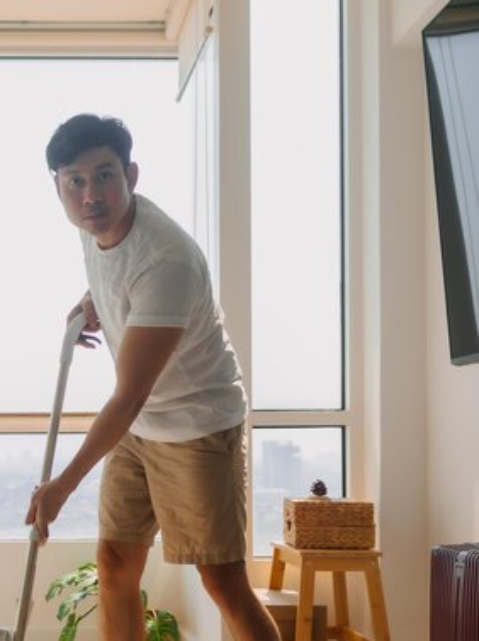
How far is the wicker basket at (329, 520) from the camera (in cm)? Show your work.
Opposite edges: (282, 524), (375, 523)
Real size ≈ 24.3 cm
Apparent size = √((375 - 282)² + (524 - 523)²) = 93 px
Focal length ≈ 1280 px
Distance = focal length × real size / apparent size = 1280 × 24.3 / 93 = 334.5 cm
